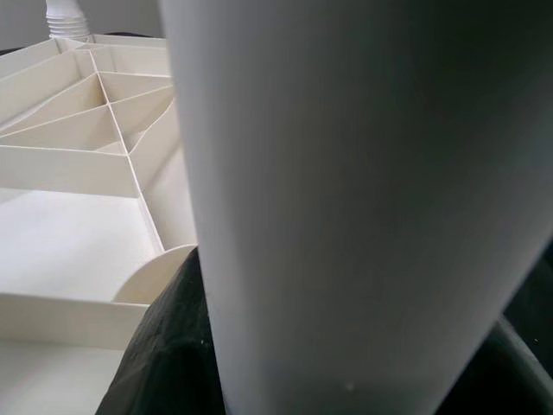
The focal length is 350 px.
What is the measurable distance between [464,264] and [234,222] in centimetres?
3.4

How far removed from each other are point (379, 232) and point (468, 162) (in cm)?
1.4

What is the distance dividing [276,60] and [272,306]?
3.6 centimetres

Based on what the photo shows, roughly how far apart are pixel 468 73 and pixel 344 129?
1.4cm

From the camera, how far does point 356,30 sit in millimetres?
38

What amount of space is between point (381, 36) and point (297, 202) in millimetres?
22

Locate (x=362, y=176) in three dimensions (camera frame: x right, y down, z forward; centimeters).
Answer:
(1.1, -0.3, 4.4)

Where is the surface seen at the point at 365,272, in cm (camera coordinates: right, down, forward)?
(1.3, 1.0, 5.0)

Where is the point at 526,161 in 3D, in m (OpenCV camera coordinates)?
(0.031, -0.005, 0.043)

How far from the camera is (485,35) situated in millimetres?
36

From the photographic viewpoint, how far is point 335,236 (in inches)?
1.90

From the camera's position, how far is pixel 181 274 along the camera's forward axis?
0.224ft

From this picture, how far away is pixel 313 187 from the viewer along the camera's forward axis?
0.05 metres

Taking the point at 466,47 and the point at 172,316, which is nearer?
the point at 466,47

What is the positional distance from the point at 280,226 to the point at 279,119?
15mm

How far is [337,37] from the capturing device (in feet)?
0.13

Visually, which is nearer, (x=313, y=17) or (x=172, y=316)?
(x=313, y=17)

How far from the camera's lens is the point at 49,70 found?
359mm

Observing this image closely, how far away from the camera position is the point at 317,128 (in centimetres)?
4.3

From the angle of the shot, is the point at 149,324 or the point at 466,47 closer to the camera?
the point at 466,47

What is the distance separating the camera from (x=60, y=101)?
1.011 ft
